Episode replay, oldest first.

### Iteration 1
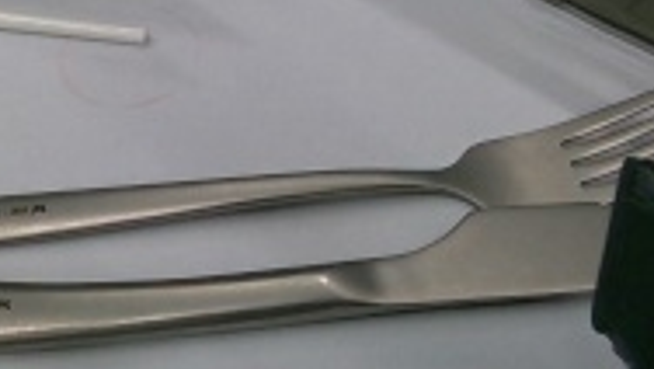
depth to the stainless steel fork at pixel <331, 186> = 7.0 in

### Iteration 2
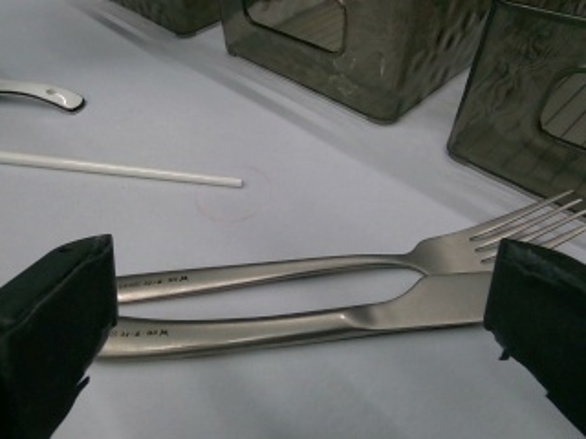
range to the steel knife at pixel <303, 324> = 5.9 in
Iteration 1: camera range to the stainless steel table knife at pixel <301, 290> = 6.3 in
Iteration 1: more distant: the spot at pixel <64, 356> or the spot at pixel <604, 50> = The spot at pixel <604, 50>

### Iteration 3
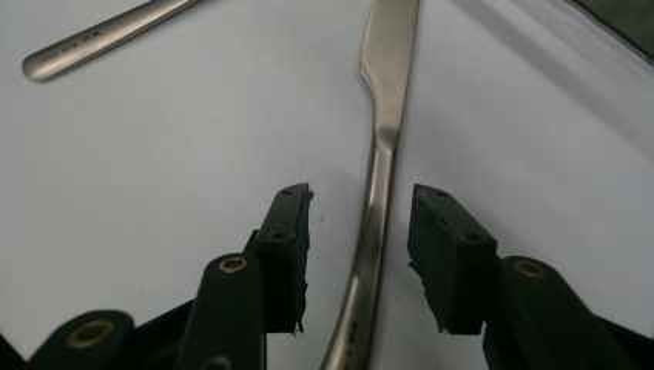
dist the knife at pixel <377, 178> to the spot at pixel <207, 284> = 3.5 in

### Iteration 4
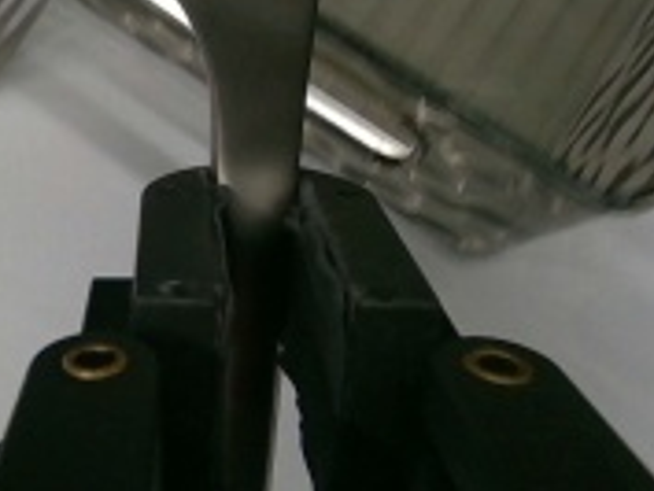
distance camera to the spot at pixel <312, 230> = 3.4 in
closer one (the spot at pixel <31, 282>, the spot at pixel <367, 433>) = The spot at pixel <367, 433>
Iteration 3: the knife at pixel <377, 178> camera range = 5.4 in
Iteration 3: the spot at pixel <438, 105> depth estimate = 5.5 in
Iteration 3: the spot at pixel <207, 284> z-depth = 2.5 in
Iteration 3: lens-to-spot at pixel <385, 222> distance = 5.3 in
